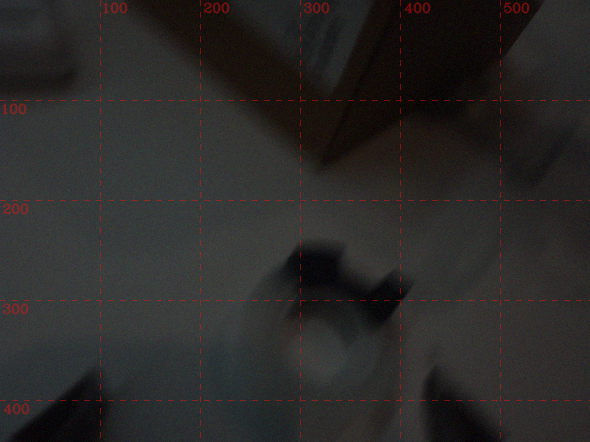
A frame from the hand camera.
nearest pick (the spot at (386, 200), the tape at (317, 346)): tape at (317, 346)
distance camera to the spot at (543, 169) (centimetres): 25
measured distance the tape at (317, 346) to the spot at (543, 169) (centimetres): 19
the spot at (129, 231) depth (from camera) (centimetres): 14
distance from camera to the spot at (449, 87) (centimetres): 26
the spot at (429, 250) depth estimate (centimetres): 18
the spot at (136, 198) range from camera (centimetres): 15
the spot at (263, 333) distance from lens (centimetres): 12
